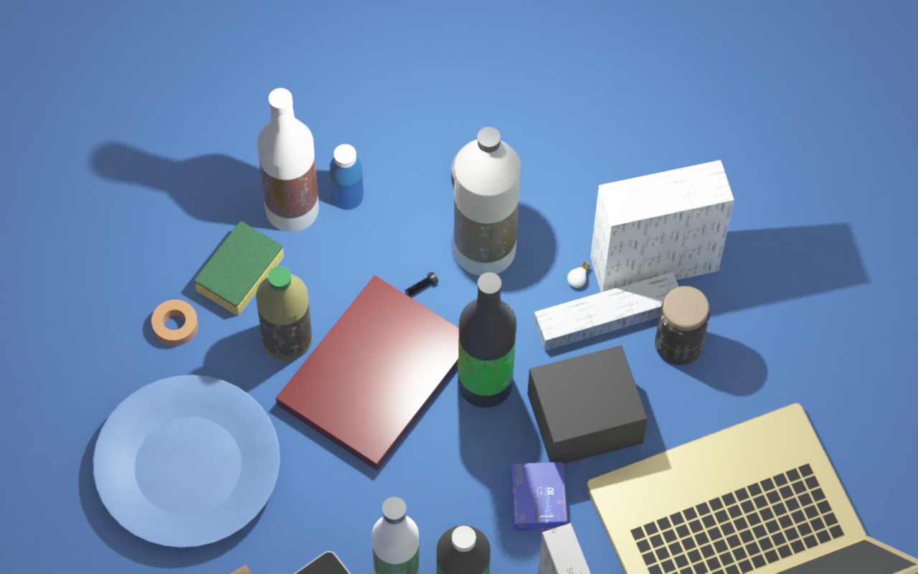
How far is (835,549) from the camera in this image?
329.5 centimetres

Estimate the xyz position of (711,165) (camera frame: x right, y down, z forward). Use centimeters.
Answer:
(33.9, -16.3, 333.7)

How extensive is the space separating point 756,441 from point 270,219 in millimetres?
752

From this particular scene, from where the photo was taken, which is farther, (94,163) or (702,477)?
(94,163)

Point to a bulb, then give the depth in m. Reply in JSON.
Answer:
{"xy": [578, 275], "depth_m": 3.465}

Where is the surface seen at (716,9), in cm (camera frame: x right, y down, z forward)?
(38.3, -41.2, 369.7)

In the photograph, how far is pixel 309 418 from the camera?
11.037 feet

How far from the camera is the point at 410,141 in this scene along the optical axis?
359.0 centimetres

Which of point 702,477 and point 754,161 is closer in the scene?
point 702,477

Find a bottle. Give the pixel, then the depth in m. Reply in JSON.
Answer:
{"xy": [284, 315], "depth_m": 3.311}

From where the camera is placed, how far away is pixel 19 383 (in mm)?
3411

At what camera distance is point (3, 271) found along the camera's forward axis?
3489 mm

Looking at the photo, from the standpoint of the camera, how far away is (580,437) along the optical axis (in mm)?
3295

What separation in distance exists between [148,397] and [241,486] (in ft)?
0.59

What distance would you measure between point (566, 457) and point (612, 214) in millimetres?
333

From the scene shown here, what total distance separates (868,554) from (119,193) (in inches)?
46.03

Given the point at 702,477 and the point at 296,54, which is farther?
the point at 296,54

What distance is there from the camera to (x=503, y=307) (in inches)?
126.60

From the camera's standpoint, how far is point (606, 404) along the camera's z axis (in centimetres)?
331.3
